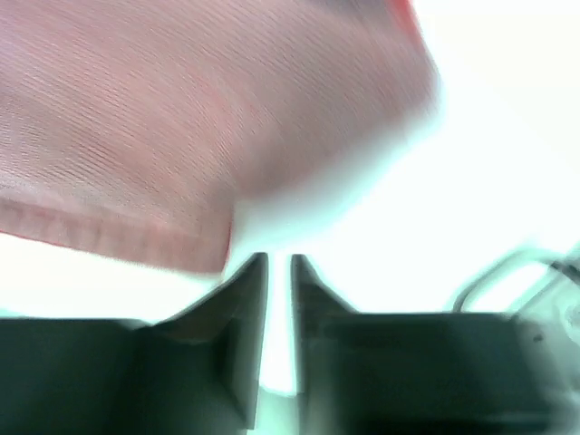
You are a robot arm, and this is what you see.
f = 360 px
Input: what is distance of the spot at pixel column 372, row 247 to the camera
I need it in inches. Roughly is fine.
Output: 9in
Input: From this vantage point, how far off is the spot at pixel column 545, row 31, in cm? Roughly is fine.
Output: 15cm
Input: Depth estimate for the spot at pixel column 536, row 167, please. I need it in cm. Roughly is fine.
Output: 19cm
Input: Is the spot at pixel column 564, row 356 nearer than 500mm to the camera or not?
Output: Yes
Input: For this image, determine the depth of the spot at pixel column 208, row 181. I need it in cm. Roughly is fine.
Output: 19cm
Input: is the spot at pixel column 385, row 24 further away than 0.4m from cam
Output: No
